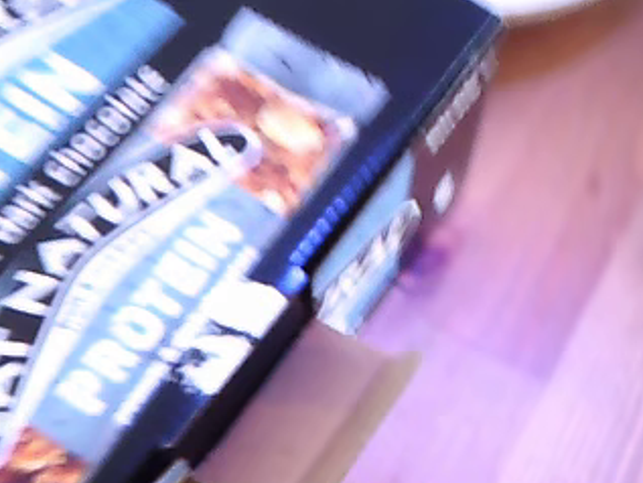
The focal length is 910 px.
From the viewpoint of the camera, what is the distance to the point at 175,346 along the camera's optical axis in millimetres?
203

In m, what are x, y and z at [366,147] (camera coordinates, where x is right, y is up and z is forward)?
(0.011, 0.023, 0.226)

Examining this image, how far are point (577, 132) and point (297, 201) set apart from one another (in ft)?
0.513

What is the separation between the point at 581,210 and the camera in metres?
0.322

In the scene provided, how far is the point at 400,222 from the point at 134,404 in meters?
0.098

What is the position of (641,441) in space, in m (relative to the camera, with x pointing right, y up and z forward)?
(0.102, -0.063, 0.282)

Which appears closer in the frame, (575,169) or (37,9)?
(37,9)

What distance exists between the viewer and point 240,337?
203mm

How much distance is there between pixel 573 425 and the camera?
285mm

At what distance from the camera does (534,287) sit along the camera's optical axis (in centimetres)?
30.8

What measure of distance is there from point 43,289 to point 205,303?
0.118 ft

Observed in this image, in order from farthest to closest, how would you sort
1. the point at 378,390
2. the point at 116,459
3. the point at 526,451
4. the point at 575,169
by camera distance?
the point at 575,169
the point at 526,451
the point at 378,390
the point at 116,459

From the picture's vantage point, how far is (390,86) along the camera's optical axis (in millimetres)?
234

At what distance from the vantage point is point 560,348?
0.298 meters

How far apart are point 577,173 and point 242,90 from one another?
0.147 m

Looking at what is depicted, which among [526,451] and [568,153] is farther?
[568,153]

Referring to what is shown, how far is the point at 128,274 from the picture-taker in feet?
0.689
